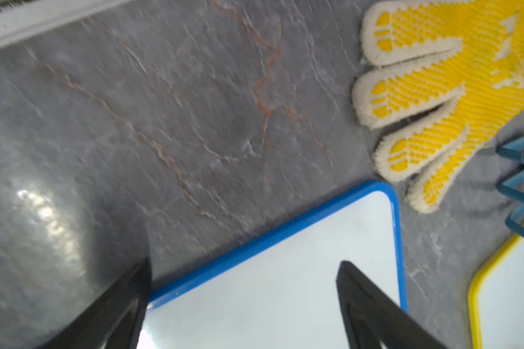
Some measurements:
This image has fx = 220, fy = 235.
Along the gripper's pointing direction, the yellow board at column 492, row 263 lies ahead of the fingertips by 75 mm.
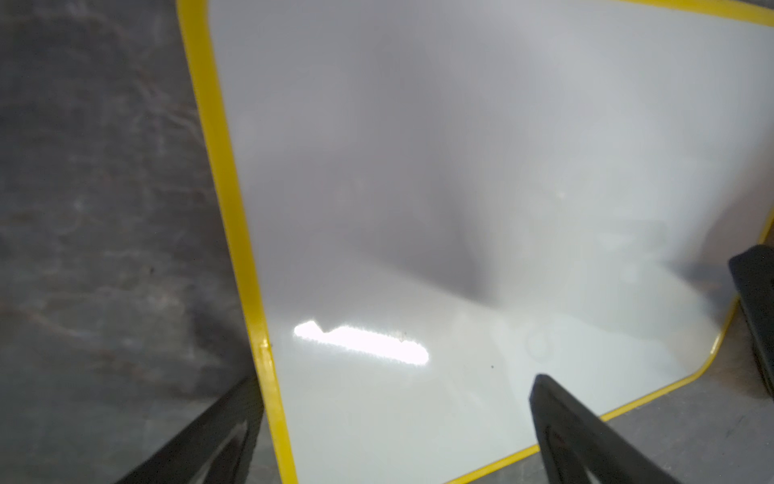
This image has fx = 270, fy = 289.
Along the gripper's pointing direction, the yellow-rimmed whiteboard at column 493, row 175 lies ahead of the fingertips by 34 mm.
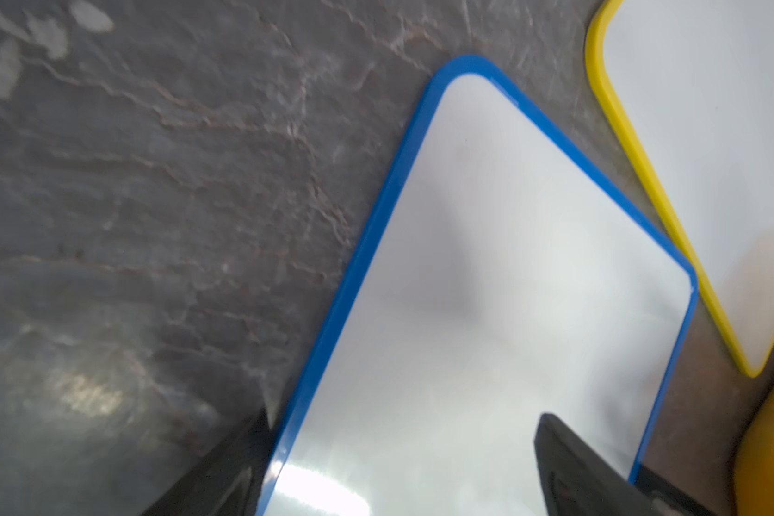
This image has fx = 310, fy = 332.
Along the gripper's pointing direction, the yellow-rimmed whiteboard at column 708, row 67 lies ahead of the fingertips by 139 mm.
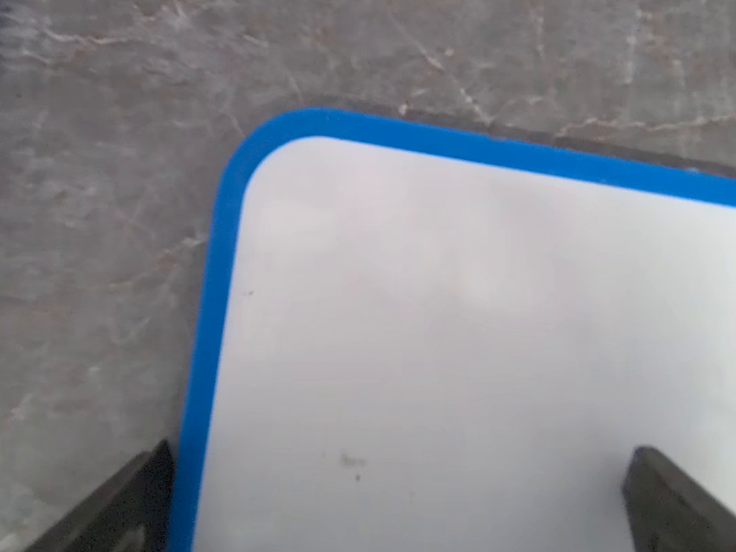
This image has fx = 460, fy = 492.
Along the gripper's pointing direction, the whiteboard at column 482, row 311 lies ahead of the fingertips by 18 mm.
